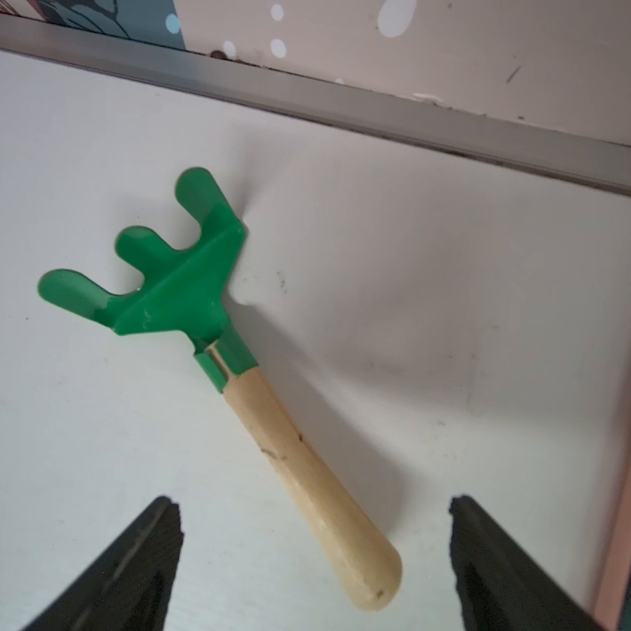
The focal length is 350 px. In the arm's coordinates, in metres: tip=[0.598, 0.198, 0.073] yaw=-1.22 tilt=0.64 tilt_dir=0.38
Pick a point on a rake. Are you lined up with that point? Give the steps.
Rake: pixel (185, 285)
Where the gripper would land, going straight down: (310, 484)
Error right in the image ≈ -0.053 m
Error up in the image ≈ 0.070 m
Image right, in the arm's axes = (cos(yaw), sin(yaw)) = (cos(-1.22), sin(-1.22)) = (0.344, -0.939)
Image up, in the arm's axes = (-sin(yaw), cos(yaw)) = (0.939, 0.344)
Move = error right * image right + error up * image up = -0.053 * (0.344, -0.939) + 0.070 * (0.939, 0.344) = (0.047, 0.074) m
Goal = tip + move = (0.598, 0.198) + (0.047, 0.074) = (0.645, 0.272) m
Distance to move = sqrt(0.047^2 + 0.074^2) = 0.088 m
Lined up (within 0.02 m)? 0.088 >= 0.02, so no
